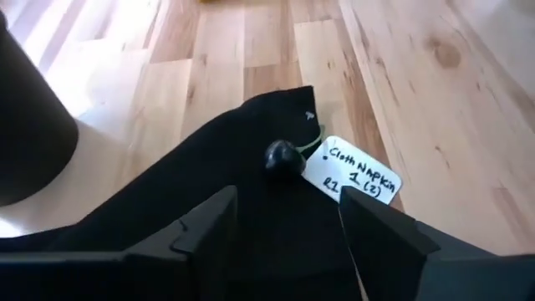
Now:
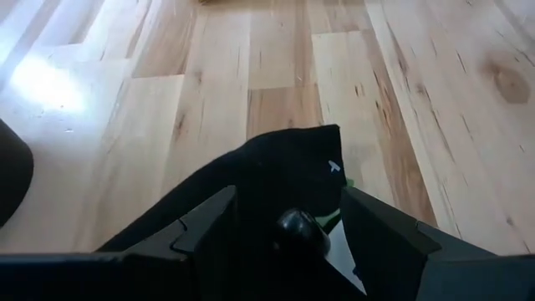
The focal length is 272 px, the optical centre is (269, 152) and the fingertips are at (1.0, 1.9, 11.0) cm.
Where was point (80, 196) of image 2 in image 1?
[117, 149]
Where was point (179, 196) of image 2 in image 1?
[192, 140]
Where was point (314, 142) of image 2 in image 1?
[294, 99]
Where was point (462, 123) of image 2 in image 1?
[408, 84]
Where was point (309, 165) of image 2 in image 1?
[290, 115]
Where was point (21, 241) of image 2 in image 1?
[73, 185]
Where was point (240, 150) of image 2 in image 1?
[238, 109]
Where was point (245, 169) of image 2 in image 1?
[242, 121]
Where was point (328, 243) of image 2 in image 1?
[304, 164]
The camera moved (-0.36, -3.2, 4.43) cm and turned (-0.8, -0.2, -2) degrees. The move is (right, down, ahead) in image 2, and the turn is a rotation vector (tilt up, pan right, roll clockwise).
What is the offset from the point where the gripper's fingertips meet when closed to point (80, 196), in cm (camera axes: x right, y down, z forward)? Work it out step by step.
Same point in image 1: (117, 149)
Lens distortion: small
Without the rotation = (117, 149) rotated by (0.8, 0.2, 2) degrees = (118, 140)
Parallax in y = 140 - 196 = -56 px
Pixels from centre = 140 - 152 = -12 px
Depth = (focal length · move down - pixels from centre · move ahead) / parallax = (272 · (-3.2) - (-12) · 4.43) / (-56) = (-870.4 - (-53.16)) / (-56) = -817.24 / (-56) = 14.6 cm
Right of the camera ≈ -10.3 cm
Down from the camera ≈ 2.4 cm
From the fingertips = (right, down, depth) - fingertips = (-10.3, 2.4, 14.6) - (1.0, 1.9, 11.0) = (-11.3, 0.5, 3.6) cm
Between the fingers? no
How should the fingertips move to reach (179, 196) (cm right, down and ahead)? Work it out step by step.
Same point in image 1: (192, 140)
Lens distortion: small
Without the rotation = (192, 140) rotated by (0.8, 0.2, 2) degrees = (193, 134)
Parallax in y = 134 - 196 = -62 px
Pixels from centre = 134 - 152 = -18 px
Depth = (focal length · move down - pixels from centre · move ahead) / parallax = (272 · (-3.2) - (-18) · 4.43) / (-62) = (-870.4 - (-79.74)) / (-62) = -790.66 / (-62) = 12.8 cm
Right of the camera = (x - centre x) · depth / focal length = (179 - 269) · 12.8 / 272 = -4.2 cm
Down from the camera = (y - centre y) · depth / focal length = (196 - 152) · 12.8 / 272 = 2.1 cm
From the fingertips = (right, down, depth) - fingertips = (-4.2, 2.1, 12.8) - (1.0, 1.9, 11.0) = (-5.2, 0.2, 1.8) cm
Between the fingers? no
